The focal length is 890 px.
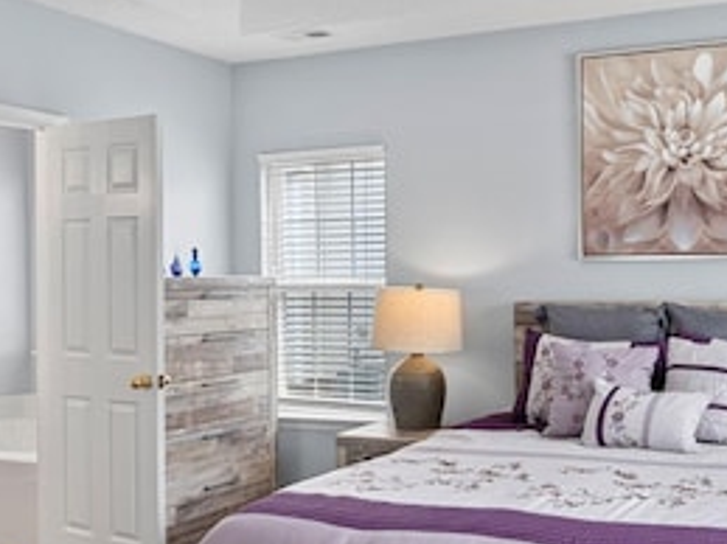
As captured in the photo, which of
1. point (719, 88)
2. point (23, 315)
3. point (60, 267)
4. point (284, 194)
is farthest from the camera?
point (23, 315)

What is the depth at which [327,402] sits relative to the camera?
17.1ft

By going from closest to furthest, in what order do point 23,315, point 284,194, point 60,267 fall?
point 60,267, point 284,194, point 23,315

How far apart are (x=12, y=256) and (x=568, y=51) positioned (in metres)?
3.97

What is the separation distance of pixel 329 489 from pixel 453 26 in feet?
8.54

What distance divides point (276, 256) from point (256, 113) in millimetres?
839

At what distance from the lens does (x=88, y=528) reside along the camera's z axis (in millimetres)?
4360

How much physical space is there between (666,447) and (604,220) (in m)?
1.45

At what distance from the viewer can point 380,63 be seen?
4.93 meters

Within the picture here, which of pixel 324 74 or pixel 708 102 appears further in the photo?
pixel 324 74

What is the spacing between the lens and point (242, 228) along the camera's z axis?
5.50 metres

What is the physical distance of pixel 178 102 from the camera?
5169mm

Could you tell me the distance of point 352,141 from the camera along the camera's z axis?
16.5ft

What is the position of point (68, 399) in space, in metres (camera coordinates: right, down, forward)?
(-1.29, 0.58, 4.45)

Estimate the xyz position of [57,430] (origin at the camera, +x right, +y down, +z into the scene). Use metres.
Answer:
(-1.35, 0.73, 4.50)

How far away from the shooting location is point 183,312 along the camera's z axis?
4489 mm

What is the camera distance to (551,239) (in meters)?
4.34

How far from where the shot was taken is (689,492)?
2409 millimetres

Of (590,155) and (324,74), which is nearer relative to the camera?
(590,155)

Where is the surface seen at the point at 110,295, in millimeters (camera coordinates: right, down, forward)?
(-1065, 106, 4259)

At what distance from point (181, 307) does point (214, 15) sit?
1397mm

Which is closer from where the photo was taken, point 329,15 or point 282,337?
point 329,15

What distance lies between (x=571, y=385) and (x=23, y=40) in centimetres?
284
